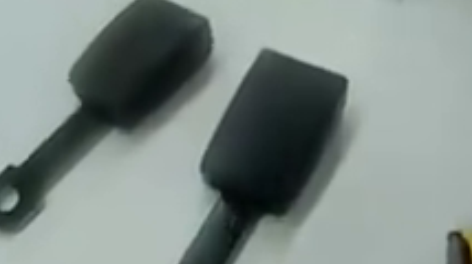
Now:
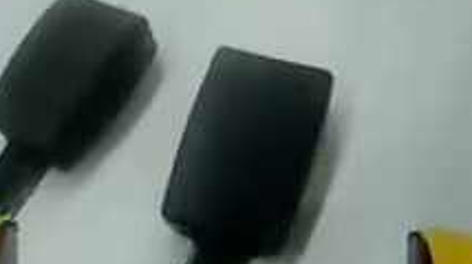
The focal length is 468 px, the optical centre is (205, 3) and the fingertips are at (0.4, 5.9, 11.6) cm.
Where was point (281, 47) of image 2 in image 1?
[312, 55]
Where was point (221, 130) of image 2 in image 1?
[255, 113]
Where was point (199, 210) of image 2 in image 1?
[229, 171]
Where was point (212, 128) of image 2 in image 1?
[249, 111]
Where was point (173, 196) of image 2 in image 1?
[209, 159]
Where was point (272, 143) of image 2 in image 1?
[294, 128]
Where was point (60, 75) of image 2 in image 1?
[134, 56]
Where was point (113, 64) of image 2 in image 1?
[178, 52]
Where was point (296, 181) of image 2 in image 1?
[309, 160]
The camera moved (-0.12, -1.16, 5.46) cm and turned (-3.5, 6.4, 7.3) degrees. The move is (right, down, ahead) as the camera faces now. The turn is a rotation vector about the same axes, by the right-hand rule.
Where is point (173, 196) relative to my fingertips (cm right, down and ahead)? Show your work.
Match in image 1: (209, 159)
Lens distortion: too large to triangulate
Estimated depth ~ 15.7 cm
Right of the camera ~ -1.2 cm
Down from the camera ~ 6.9 cm
Offset = (right, down, depth) - fingertips = (-1.2, 6.9, 15.7) - (0.4, 5.9, 11.6) = (-1.6, 1.0, 4.1) cm
Would closing now pinch that exact spot? no
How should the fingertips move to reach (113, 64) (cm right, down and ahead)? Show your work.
Match in image 1: (178, 52)
Lens distortion: small
Corrected for the turn = (178, 52) rotated by (3.5, -6.4, -7.3) degrees = (130, 30)
Disparity in y = 30 - 64 = -34 px
Pixels from centre = 30 - 3 = 27 px
Depth = (focal length * move down - pixels from centre * move ahead) / disparity = (468 * (-1.16) - 27 * 5.46) / (-34) = (-542.88 - 147.42) / (-34) = -690.3 / (-34) = 20.3 cm
Right of the camera = (x - centre x) * depth / focal length = (113 - 205) * 20.3 / 468 = -4.0 cm
Down from the camera = (y - centre y) * depth / focal length = (64 - 3) * 20.3 / 468 = 2.6 cm
Offset = (right, down, depth) - fingertips = (-4.0, 2.6, 20.3) - (0.4, 5.9, 11.6) = (-4.4, -3.3, 8.7) cm
Would closing now pinch that exact spot? no
